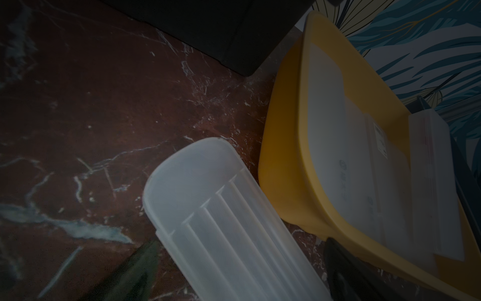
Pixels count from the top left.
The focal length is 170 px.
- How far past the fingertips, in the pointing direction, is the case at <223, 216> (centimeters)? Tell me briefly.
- Around 3.3 centimeters forward.
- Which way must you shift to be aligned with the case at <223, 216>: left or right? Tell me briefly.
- Left, I think.
